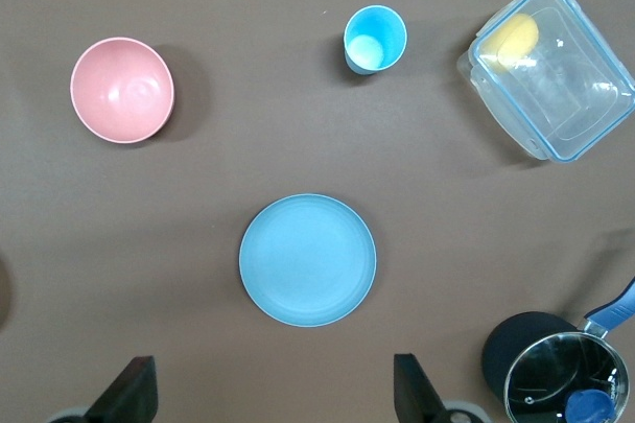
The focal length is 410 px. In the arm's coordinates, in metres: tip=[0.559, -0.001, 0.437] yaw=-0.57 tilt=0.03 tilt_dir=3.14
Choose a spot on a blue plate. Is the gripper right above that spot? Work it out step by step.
Blue plate: pixel (308, 263)
Going straight down, the gripper lands at: (300, 215)
Gap right in the picture ≈ 0.011 m
Gap up in the picture ≈ -0.073 m
Picture right, in the arm's axes = (cos(yaw), sin(yaw)) = (cos(-0.57), sin(-0.57)) = (0.842, -0.540)
Picture up, in the arm's axes = (-sin(yaw), cos(yaw)) = (0.540, 0.842)
Move = gap right * picture right + gap up * picture up = 0.011 * (0.842, -0.540) + (-0.073) * (0.540, 0.842) = (-0.030, -0.067) m
New position = tip + move = (0.559, -0.001) + (-0.030, -0.067) = (0.529, -0.068) m
Length of the move = sqrt((-0.030)^2 + (-0.067)^2) = 0.073 m
Lined up (within 0.02 m)? 0.073 >= 0.02, so no
